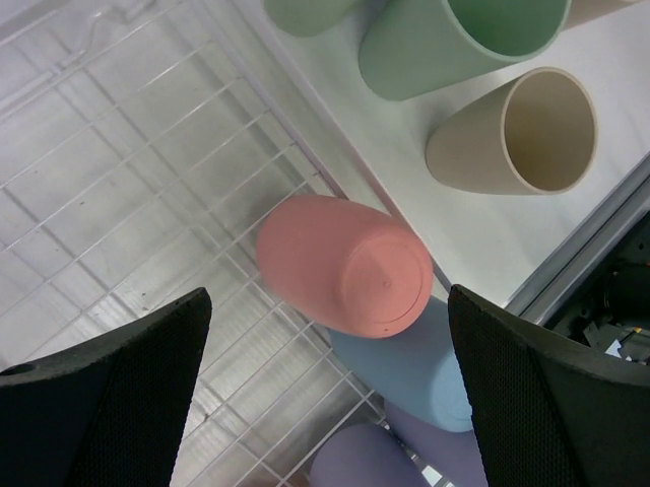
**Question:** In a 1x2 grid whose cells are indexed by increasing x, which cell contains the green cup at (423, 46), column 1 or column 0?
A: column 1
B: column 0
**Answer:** A

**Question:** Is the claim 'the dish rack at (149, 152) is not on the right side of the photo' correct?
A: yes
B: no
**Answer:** A

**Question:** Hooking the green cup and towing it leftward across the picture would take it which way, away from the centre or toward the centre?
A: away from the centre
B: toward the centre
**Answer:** B

